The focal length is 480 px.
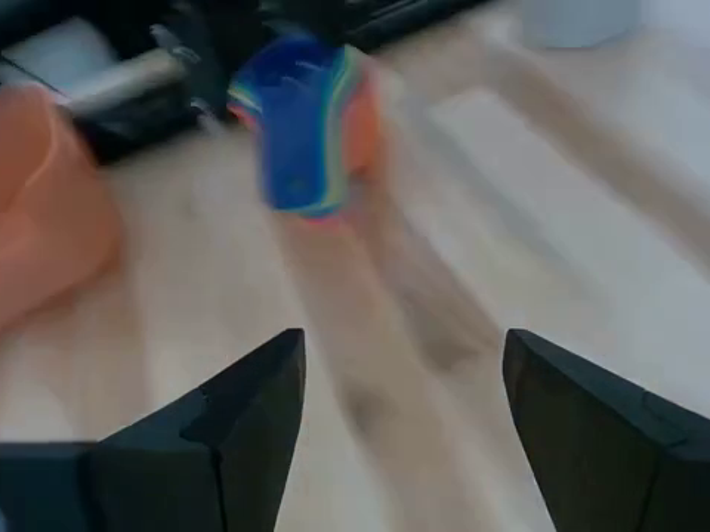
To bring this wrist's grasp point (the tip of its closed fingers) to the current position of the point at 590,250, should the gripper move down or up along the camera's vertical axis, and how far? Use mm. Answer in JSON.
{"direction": "up", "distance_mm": 27}

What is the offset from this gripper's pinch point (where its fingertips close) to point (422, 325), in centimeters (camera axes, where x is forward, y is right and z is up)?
(13.3, 2.1, -1.1)

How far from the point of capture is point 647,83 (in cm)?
31.3

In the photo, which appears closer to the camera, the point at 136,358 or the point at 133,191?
the point at 136,358

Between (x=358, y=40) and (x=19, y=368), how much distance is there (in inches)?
13.57

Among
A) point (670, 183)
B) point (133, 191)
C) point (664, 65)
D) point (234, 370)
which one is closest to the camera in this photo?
point (234, 370)

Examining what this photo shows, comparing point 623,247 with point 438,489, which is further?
point 623,247

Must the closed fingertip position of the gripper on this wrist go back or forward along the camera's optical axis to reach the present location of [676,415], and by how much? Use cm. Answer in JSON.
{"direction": "back", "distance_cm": 4.2}

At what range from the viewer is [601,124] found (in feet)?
0.981

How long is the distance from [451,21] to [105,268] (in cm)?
34.3

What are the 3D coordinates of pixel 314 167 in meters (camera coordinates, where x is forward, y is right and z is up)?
(0.233, -0.019, 0.047)

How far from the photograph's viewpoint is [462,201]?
0.288m

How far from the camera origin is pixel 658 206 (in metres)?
0.252

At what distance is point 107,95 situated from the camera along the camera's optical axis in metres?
0.430

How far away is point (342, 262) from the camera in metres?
0.281

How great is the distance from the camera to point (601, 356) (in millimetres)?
210

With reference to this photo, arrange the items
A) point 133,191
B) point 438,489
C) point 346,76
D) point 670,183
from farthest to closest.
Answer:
point 133,191 > point 670,183 > point 346,76 > point 438,489

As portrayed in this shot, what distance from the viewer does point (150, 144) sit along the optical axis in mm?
396

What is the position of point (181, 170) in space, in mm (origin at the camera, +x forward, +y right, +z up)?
(378, -135, 74)

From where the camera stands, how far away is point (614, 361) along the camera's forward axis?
8.17 inches

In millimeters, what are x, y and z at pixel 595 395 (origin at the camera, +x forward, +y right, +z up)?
(73, 37, -20)

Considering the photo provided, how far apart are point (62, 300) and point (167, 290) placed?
0.074 meters

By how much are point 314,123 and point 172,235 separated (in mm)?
157

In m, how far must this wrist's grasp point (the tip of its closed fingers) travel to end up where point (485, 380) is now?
0.122

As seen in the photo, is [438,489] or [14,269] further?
[14,269]

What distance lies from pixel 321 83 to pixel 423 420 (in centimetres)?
15.8

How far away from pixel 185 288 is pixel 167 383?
6.3cm
